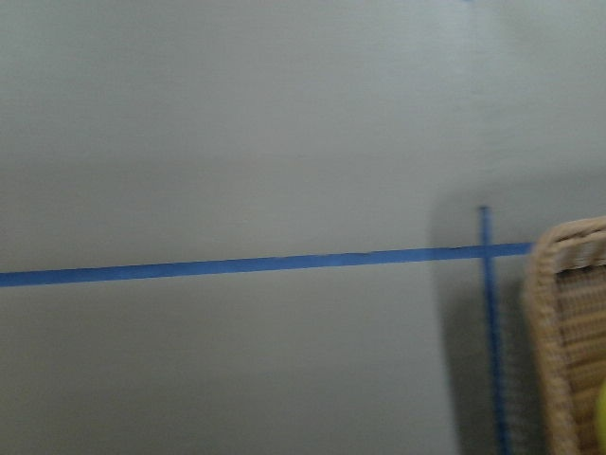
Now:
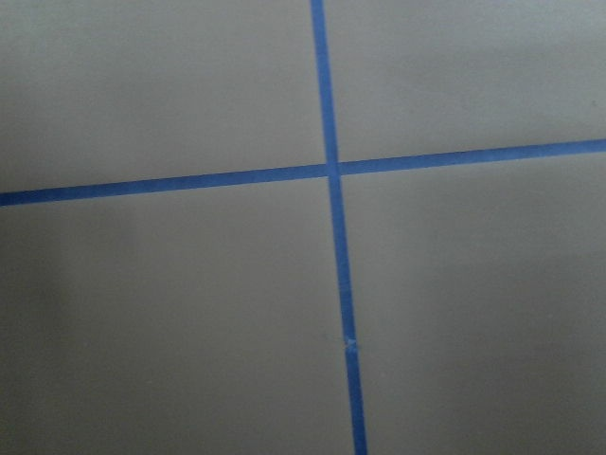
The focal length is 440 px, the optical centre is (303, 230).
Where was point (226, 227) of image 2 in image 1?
out of view
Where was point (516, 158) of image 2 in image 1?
[149, 277]
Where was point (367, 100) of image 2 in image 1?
out of view
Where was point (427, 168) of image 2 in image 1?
[49, 284]
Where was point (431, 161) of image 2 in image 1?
[54, 277]
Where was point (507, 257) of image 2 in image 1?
[135, 381]
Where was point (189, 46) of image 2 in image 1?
out of view
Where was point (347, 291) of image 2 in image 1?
out of view
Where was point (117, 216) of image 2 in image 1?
out of view
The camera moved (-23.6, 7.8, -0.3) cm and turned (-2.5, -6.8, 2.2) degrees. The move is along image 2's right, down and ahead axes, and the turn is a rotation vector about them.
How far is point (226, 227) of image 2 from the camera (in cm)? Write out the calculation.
Match in image 1: out of view, so can't triangulate
Estimated depth ≈ 33.8 cm
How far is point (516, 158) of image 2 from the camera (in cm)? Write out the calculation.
Match in image 1: (149, 277)
Lens distortion: small
With the camera's turn undone = (149, 277) rotated by (2.5, 6.8, -2.2) degrees = (207, 261)
Parallax in x = 207 - 516 = -309 px
Pixels from centre = 207 - 303 = -96 px
Depth = (focal length * move right - pixels from centre * move ahead) / parallax = (440 * (-23.6) - (-96) * (-0.3)) / (-309) = (-10384 - 28.8) / (-309) = -10412.8 / (-309) = 33.7 cm
